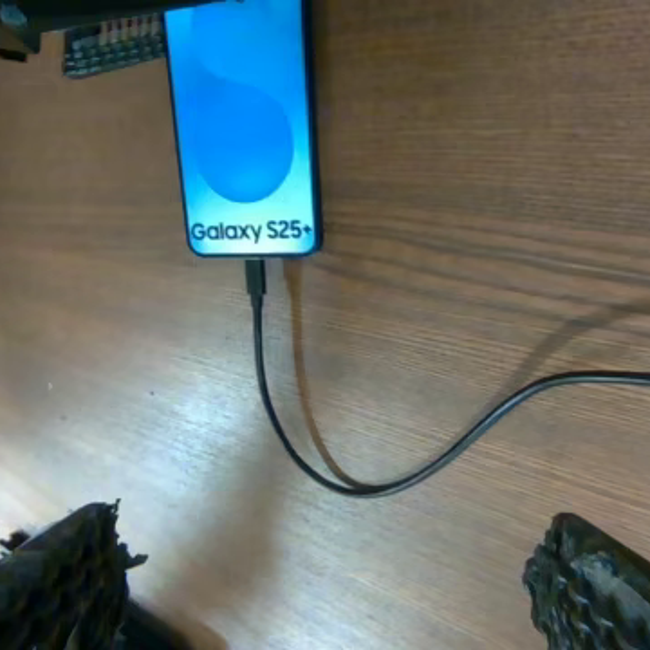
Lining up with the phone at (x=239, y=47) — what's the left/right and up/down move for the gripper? 4.7 centimeters to the left, 7.5 centimeters up
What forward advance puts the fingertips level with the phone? about 23.3 centimeters
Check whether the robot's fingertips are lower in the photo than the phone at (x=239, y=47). yes
